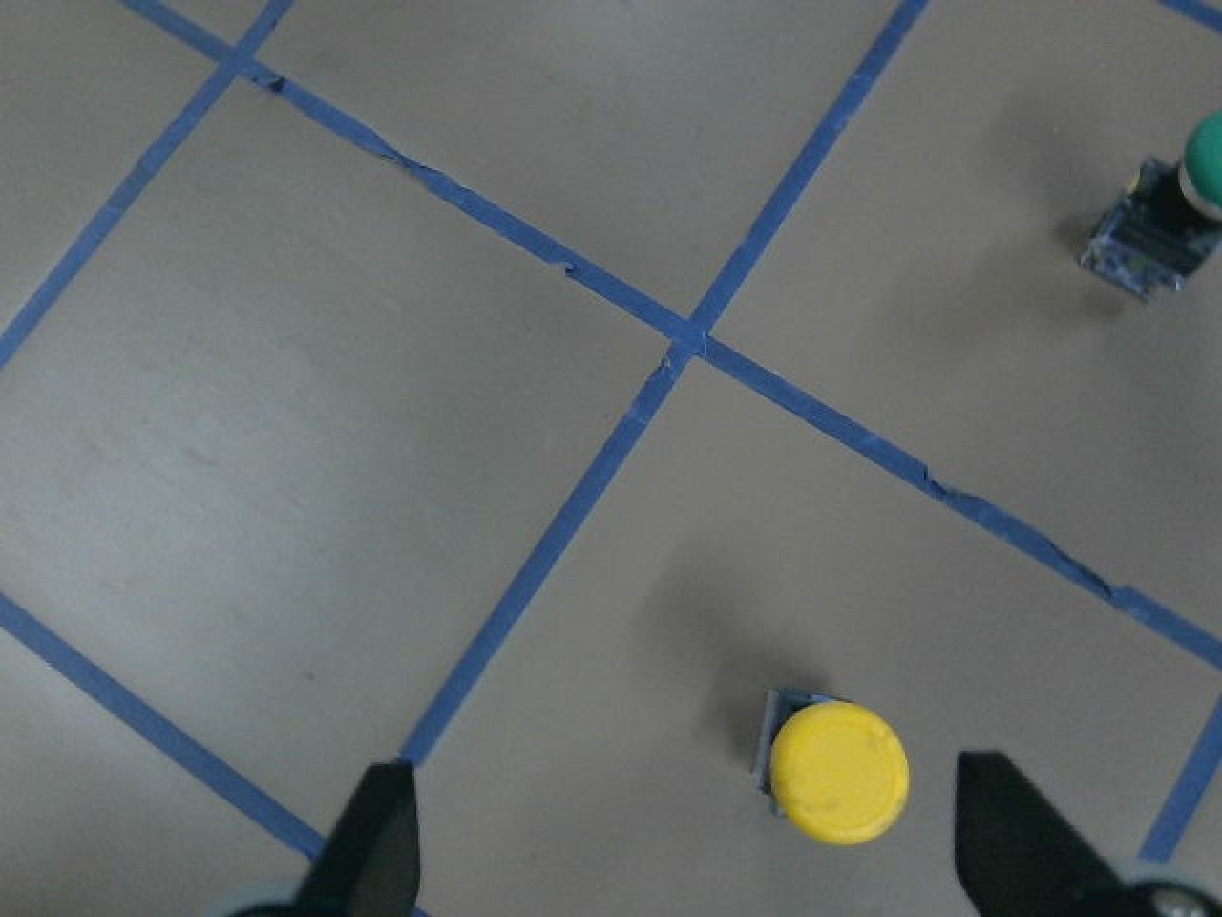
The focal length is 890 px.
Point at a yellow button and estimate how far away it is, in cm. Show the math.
Position in the image: (837, 759)
Edge pixels: (839, 702), (839, 843)
Size in the image = 843 - 702 = 141 px
Actual size: about 3.9 cm
Distance = focal length * actual size / size in the image = 890 * 3.9 / 141 = 24.6 cm
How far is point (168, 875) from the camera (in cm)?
33.8
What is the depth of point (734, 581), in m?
0.343
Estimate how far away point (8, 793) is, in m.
0.346
